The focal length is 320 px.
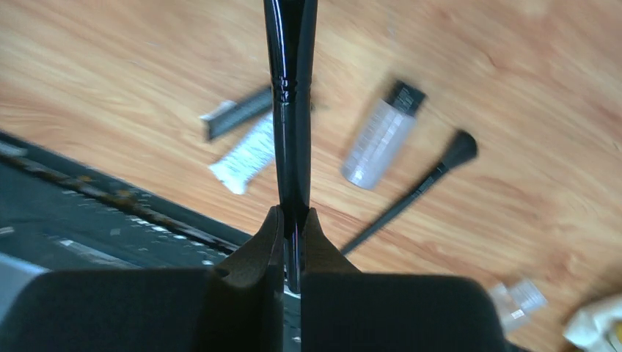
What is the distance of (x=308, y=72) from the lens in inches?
4.17

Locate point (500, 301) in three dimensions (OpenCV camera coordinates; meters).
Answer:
(0.203, 0.134, 0.329)

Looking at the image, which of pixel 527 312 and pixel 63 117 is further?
pixel 527 312

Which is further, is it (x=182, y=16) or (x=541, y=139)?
(x=541, y=139)

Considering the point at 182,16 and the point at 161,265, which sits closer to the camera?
the point at 182,16

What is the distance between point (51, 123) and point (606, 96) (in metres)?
0.493

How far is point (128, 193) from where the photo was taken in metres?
0.329

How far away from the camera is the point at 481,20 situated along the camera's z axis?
0.243m

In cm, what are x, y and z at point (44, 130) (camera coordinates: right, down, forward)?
(-25.1, -4.2, 29.7)

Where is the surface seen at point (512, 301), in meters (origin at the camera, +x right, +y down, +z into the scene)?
(0.214, 0.134, 0.327)

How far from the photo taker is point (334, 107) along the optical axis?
0.276 meters

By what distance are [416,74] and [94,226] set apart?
1.182 feet

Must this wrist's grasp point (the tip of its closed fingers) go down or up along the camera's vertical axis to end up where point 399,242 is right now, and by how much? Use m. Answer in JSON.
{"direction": "down", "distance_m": 0.052}

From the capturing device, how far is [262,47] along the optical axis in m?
0.259

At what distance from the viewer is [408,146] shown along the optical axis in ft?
0.943

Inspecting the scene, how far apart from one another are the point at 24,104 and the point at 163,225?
0.167m

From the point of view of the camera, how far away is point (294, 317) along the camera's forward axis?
0.165 feet

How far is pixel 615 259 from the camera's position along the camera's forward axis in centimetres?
32.6

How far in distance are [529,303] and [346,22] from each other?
0.329 metres

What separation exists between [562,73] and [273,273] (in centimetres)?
30.3

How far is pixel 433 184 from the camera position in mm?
294

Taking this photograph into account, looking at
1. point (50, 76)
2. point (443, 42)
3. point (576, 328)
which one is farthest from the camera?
point (576, 328)

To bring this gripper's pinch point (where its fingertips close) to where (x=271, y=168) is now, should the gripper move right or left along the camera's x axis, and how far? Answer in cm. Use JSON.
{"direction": "left", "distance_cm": 2.9}

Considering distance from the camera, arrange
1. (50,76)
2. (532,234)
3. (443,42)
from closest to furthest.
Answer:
1. (443,42)
2. (50,76)
3. (532,234)

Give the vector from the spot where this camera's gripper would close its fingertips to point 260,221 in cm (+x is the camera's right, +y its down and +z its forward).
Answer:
(-4.4, 3.0, 17.9)

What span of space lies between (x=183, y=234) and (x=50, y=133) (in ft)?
0.521

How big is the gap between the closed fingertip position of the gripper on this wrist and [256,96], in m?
0.150
